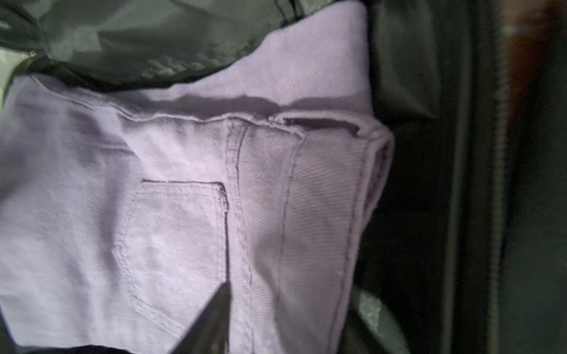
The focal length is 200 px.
Distance of the point at (139, 54) from the lens (mm)? Leave out the unit. Answer: 146
Does the point at (259, 19) lie beyond 300 mm of the camera? Return a boolean. Answer: false
Work out whether the point at (126, 30) or the point at (220, 301) is the more distant one. Answer: point at (126, 30)
I need to know which of the point at (138, 241) and the point at (361, 223) is farther from the camera. Answer: point at (138, 241)
Tell me how far into the scene the point at (336, 22) sits, measured from the camera. Use mm. Leave out the unit. Answer: 87
Measure the point at (138, 241) to the point at (336, 22), straight line. Use mm. Leave out the unit. Answer: 190
